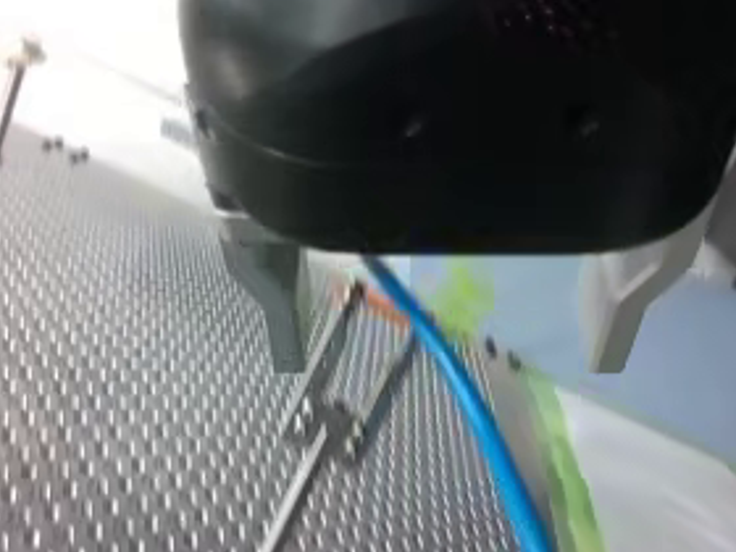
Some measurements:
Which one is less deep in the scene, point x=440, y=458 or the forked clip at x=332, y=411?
The forked clip at x=332, y=411
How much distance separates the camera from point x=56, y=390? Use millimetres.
450 mm
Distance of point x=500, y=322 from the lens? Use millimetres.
972 mm
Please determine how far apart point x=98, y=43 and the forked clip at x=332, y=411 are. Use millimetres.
1201 mm
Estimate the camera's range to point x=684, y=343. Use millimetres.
1171 mm
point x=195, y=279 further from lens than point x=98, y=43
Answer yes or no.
No
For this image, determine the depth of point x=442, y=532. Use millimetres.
482 mm
